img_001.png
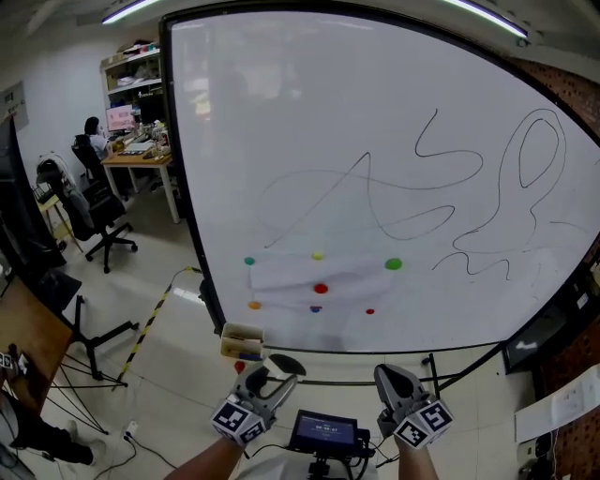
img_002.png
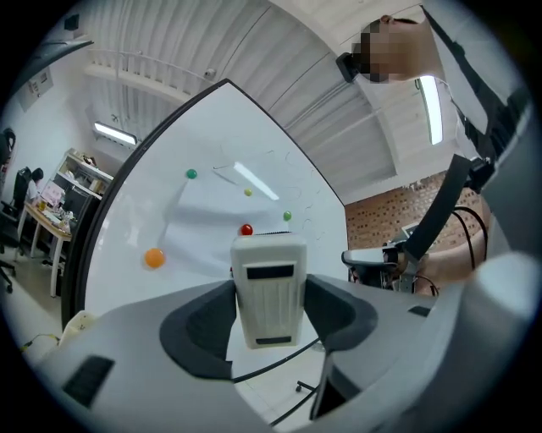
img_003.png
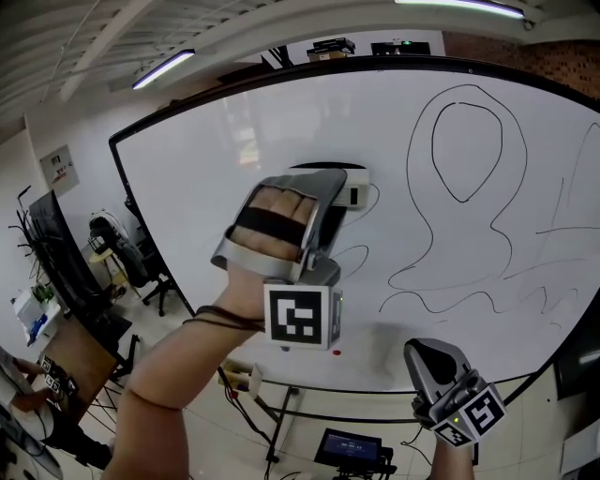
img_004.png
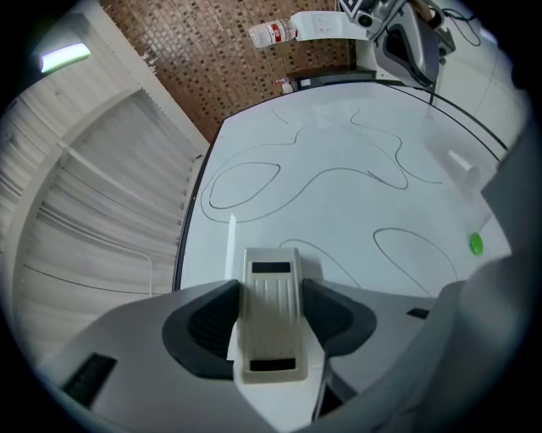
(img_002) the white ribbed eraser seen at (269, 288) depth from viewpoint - 0.079 m
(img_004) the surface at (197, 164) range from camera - 2.036 m
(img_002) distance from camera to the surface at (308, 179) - 0.622 m
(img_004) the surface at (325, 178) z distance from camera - 0.186 m
